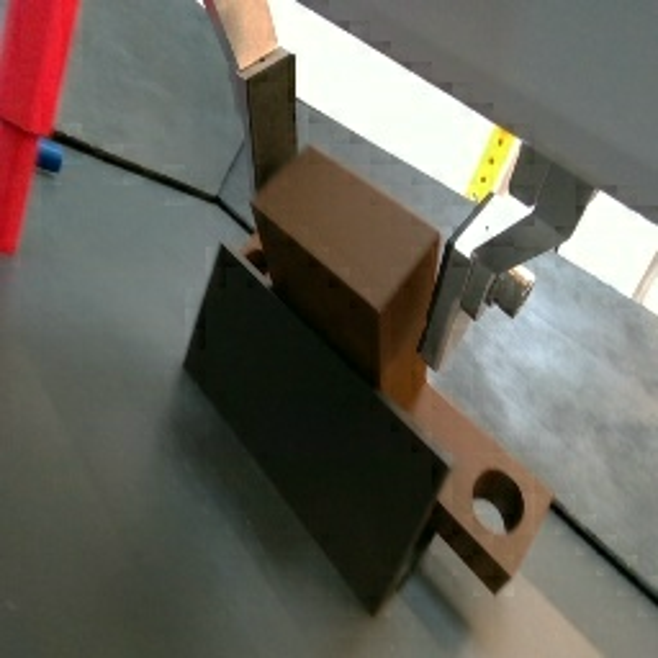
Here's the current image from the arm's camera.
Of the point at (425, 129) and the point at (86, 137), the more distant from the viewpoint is the point at (425, 129).
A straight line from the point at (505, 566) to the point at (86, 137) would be 16.6 inches long.
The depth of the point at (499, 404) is 13.7 inches.
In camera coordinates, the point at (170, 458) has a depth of 5.6 inches.
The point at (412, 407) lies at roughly 6.9 inches from the camera.
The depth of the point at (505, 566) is 5.6 inches.
